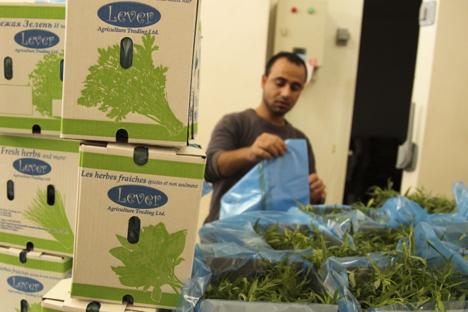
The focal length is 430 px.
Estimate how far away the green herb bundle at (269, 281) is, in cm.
97.0
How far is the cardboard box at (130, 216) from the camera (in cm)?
93.9
